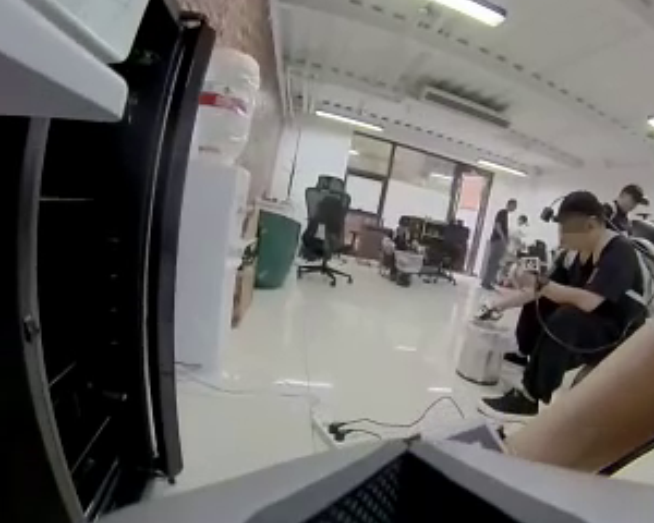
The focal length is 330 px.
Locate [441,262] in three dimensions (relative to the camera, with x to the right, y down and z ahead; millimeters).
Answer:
(1550, 5, 4276)

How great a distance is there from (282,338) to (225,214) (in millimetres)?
885

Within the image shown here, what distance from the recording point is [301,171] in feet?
15.305

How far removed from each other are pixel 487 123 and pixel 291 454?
176.57 inches

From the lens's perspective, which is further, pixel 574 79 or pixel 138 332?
pixel 574 79

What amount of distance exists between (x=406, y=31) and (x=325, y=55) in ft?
3.799

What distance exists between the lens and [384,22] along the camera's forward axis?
111.27 inches

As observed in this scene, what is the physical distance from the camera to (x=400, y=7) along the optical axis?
2.652m

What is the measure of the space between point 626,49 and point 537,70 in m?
1.046

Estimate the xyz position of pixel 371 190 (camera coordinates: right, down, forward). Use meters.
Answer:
(0.612, -1.006, 4.557)

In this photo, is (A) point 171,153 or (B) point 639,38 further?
(B) point 639,38

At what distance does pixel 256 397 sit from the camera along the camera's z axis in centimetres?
128.8

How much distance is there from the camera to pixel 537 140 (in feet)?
13.424

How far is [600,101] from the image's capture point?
2.817 m

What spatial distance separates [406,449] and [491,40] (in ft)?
12.400

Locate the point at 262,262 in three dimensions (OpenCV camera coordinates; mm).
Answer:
(-557, 7, 2872)

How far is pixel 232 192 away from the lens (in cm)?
132.8

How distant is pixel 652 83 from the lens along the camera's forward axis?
2.070 meters

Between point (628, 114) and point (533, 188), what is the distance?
1820 mm

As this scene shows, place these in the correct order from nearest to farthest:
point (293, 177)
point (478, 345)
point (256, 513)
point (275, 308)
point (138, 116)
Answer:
point (256, 513)
point (138, 116)
point (478, 345)
point (275, 308)
point (293, 177)

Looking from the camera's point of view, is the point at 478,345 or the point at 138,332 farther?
the point at 478,345

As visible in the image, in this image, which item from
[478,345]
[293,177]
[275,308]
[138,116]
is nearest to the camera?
[138,116]

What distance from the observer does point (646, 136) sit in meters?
2.953
